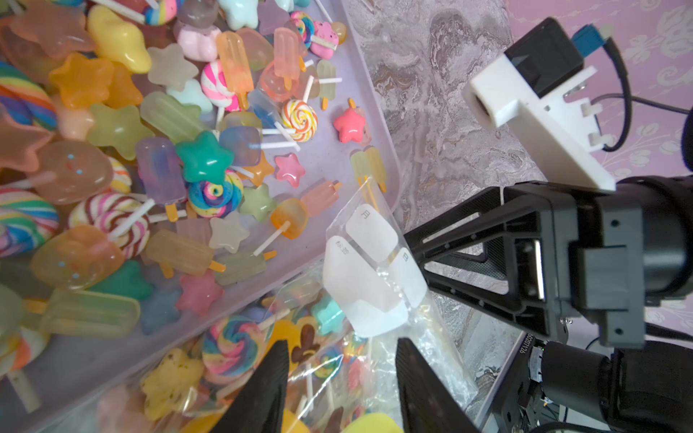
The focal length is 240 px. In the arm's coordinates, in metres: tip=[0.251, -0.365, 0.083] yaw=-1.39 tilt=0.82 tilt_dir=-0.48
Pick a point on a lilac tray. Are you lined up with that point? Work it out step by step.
Lilac tray: at (80, 366)
Going straight down, the gripper lands at: (285, 313)
Error right in the image ≈ -0.088 m
Error up in the image ≈ -0.008 m
Image right, in the arm's axes = (cos(yaw), sin(yaw)) = (cos(-1.39), sin(-1.39)) = (0.180, -0.984)
Image up, in the arm's axes = (-sin(yaw), cos(yaw)) = (0.984, 0.180)
Move = error right × image right + error up × image up = -0.088 × (0.180, -0.984) + (-0.008) × (0.984, 0.180) = (-0.024, 0.085) m
Goal = tip + move = (0.251, -0.365) + (-0.024, 0.085) = (0.227, -0.280) m
Distance to move = √((-0.024)² + 0.085²) = 0.088 m
Lined up (within 0.02 m)? 0.088 ≥ 0.02, so no
